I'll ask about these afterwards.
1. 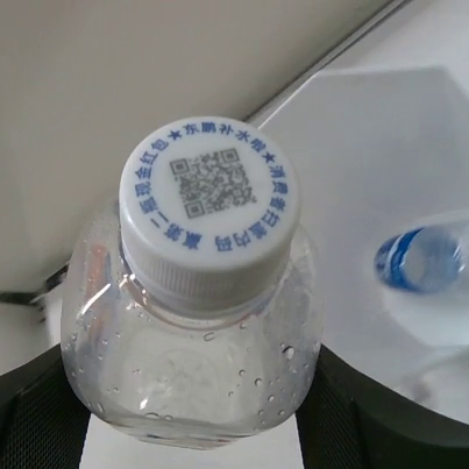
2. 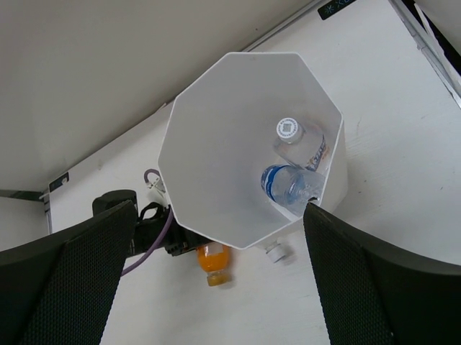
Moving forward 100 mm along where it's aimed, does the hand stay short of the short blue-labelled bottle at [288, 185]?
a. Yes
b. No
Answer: a
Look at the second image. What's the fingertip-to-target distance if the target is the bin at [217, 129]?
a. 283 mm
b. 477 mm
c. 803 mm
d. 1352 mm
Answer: a
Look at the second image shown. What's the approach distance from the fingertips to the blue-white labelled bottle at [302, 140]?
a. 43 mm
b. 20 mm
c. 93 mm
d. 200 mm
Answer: d
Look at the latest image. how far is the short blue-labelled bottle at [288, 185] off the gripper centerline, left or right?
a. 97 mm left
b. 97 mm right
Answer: b
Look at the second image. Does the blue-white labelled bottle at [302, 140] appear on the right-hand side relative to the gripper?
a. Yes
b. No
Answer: a
